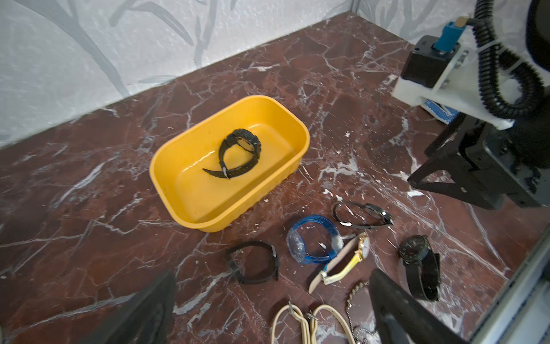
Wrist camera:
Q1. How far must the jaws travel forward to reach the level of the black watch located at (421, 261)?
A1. roughly 12.0 cm

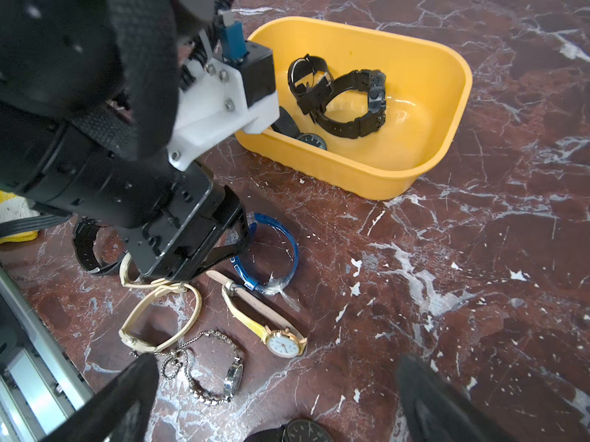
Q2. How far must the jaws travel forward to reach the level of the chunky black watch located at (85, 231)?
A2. roughly 18.4 cm

